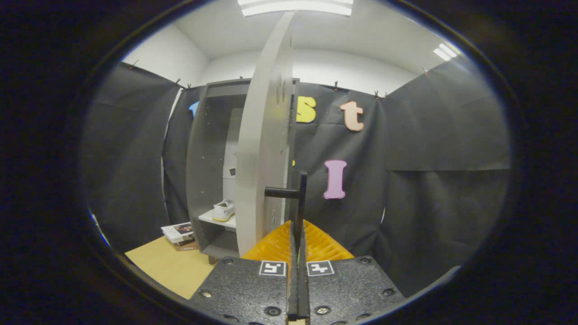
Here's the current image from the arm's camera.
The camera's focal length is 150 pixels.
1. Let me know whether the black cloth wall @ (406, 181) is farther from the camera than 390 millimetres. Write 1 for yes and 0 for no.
1
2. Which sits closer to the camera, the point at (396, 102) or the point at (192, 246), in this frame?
point at (192, 246)
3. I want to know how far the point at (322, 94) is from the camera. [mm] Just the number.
992
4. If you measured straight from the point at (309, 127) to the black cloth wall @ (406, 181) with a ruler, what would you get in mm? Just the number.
798
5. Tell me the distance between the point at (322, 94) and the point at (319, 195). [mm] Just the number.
875
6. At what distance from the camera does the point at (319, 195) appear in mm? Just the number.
1005
